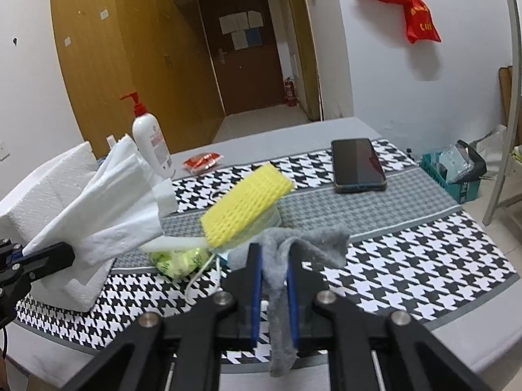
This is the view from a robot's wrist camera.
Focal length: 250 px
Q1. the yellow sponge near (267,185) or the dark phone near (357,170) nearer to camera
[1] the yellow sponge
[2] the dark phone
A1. 1

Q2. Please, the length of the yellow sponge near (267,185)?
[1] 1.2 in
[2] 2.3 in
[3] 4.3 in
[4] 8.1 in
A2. 3

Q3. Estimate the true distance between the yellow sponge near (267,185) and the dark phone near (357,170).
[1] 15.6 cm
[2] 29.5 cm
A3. 1

